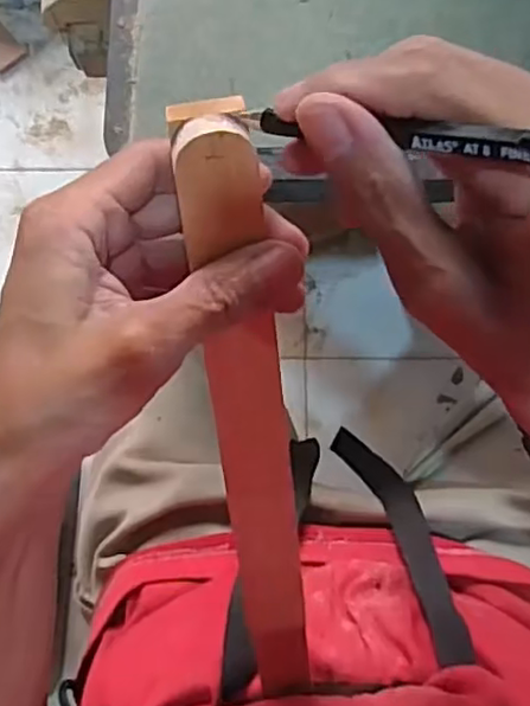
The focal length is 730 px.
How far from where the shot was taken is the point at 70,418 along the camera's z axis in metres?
0.212

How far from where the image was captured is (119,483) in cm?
54.0

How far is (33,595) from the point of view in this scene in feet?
0.868

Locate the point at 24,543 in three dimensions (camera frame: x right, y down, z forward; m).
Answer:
(-0.079, 0.061, 0.247)

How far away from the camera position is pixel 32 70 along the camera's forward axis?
113.5 centimetres

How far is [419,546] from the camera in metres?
0.499

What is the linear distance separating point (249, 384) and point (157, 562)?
0.293 metres

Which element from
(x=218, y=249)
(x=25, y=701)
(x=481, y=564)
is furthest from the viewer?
(x=481, y=564)

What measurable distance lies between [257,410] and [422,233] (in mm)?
107

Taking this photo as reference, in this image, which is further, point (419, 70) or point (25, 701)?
point (25, 701)

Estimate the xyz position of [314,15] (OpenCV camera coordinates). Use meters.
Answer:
(0.032, -0.219, 0.451)

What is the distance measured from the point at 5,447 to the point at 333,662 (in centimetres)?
26.9

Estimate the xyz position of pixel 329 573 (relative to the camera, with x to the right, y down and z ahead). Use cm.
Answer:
(3.8, 13.1, 47.3)

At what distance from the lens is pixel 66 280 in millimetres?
213

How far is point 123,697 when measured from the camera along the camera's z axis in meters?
0.442

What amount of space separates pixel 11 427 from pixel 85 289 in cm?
4.5

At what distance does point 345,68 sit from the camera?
0.583ft

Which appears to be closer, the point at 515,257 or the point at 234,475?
the point at 515,257

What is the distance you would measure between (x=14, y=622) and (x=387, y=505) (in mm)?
321

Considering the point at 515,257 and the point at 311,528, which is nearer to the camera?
the point at 515,257

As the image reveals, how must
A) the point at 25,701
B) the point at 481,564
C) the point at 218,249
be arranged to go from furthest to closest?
the point at 481,564
the point at 25,701
the point at 218,249

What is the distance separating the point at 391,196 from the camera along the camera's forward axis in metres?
0.177
